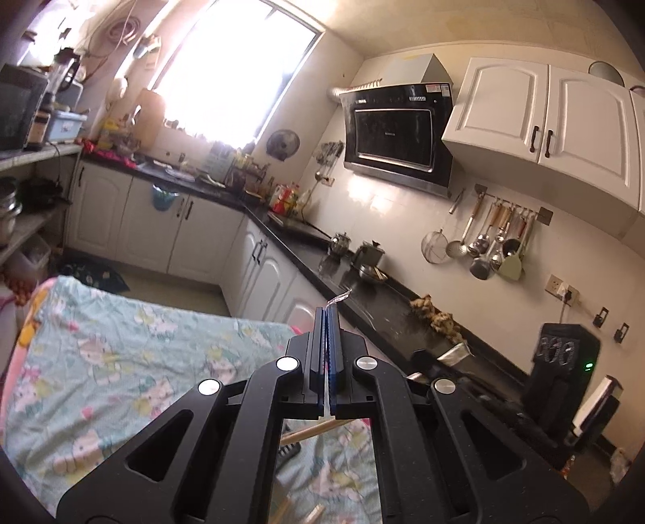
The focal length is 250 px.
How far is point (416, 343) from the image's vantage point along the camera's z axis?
0.681m

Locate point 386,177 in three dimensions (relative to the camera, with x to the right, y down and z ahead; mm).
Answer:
(397, -487, 1445)

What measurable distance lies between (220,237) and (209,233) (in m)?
0.092

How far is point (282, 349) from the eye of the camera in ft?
2.191

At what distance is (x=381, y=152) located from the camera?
1433 millimetres

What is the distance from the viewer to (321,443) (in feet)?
1.312

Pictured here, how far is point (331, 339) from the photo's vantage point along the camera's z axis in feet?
0.310

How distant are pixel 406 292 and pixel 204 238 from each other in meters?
1.319

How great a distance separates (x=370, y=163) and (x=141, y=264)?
5.568 ft

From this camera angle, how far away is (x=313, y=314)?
0.904 m

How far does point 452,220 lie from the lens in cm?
111.7

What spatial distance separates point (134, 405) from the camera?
0.273 metres

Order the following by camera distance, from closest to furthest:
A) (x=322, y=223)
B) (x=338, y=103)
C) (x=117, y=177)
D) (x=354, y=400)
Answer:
(x=354, y=400)
(x=117, y=177)
(x=322, y=223)
(x=338, y=103)

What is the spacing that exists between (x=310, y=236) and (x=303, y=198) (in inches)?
26.97

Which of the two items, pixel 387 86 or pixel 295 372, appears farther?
pixel 387 86

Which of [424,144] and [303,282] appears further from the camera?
[424,144]

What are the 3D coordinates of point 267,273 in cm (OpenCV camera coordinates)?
(-27.6, 8.1, 124.4)
